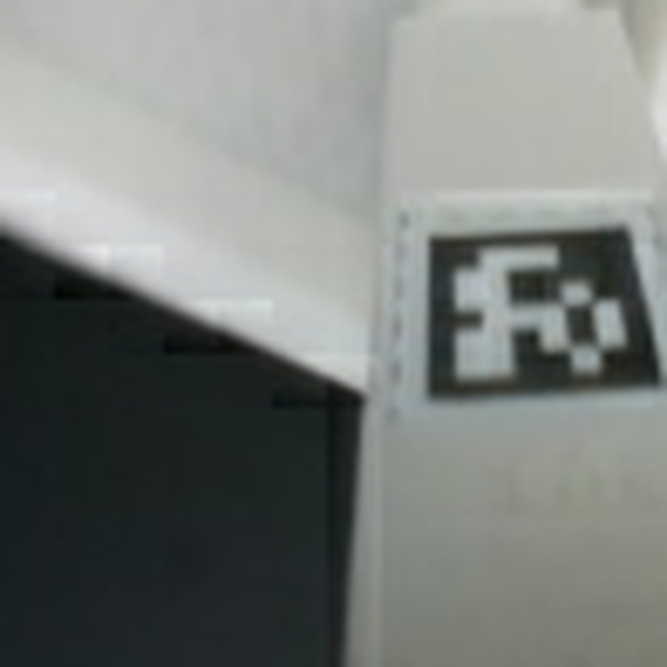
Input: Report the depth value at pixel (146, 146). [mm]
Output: around 181 mm
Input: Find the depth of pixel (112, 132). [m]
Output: around 0.180 m
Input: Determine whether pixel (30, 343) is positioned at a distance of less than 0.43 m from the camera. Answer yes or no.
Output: yes
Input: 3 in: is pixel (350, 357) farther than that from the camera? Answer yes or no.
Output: yes
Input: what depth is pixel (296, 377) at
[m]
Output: around 0.198 m
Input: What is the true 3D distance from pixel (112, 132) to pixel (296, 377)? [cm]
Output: around 4.0 cm
